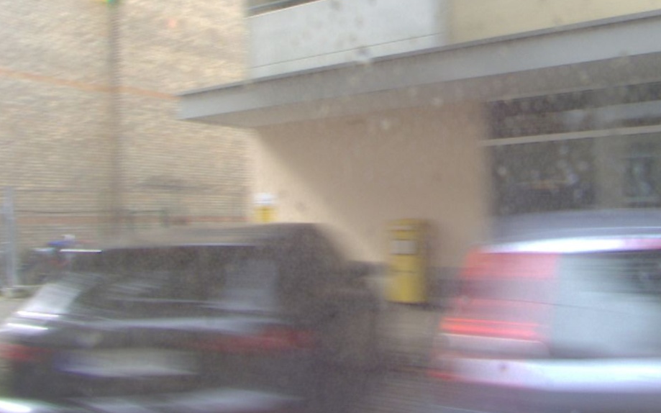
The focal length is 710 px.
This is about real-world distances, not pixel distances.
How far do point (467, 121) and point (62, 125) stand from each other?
1328cm

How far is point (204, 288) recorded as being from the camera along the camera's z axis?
392 centimetres

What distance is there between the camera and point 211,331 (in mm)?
3456

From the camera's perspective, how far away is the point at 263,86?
424 inches

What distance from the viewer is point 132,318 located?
3.64 metres

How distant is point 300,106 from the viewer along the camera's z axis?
1070 centimetres

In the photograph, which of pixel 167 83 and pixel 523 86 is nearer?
pixel 523 86

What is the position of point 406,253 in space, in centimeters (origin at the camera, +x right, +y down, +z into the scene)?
(114, 67, 1033)

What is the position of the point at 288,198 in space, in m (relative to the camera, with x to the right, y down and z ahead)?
(-0.69, -0.12, 12.51)

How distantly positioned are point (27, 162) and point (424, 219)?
12.5 metres

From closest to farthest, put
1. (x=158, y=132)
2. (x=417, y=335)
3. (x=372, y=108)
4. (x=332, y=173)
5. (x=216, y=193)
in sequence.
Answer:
(x=417, y=335) → (x=372, y=108) → (x=332, y=173) → (x=158, y=132) → (x=216, y=193)

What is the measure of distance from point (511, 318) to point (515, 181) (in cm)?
751

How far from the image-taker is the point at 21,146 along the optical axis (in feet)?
63.2

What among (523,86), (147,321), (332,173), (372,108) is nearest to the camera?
(147,321)

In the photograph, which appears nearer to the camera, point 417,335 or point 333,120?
point 417,335

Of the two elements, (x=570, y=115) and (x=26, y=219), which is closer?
(x=570, y=115)

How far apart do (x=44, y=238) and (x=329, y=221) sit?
10.6 metres

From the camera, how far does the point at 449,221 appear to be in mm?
10406

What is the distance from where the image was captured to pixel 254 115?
1161cm

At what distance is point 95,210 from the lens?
67.8 feet

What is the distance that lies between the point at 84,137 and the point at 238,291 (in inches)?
706

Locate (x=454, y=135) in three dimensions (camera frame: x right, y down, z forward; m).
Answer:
(1.84, -1.01, 10.34)

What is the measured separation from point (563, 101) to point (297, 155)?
15.4 ft
